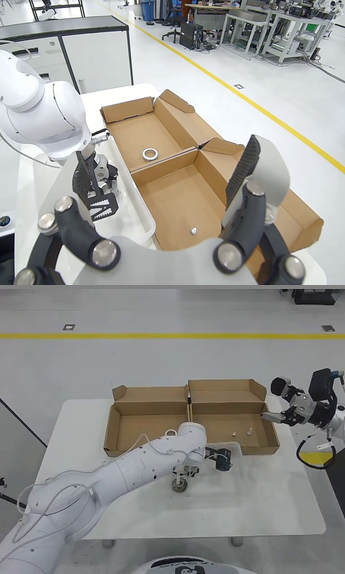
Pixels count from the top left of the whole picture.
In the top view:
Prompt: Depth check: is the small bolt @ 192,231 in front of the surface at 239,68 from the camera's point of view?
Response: yes

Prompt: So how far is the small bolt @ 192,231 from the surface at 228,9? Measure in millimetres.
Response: Straight-line distance, the small bolt @ 192,231 to the surface at 228,9: 4681 mm.

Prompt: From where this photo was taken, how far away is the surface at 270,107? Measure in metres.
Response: In this image, the depth of the surface at 270,107 is roughly 2.085 m.

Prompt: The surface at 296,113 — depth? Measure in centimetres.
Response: Seen from the camera, the surface at 296,113 lies at a depth of 203.4 cm.

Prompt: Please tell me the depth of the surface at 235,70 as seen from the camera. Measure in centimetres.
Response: The surface at 235,70 lies at roughly 282.1 cm from the camera.

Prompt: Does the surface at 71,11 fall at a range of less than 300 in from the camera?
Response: yes

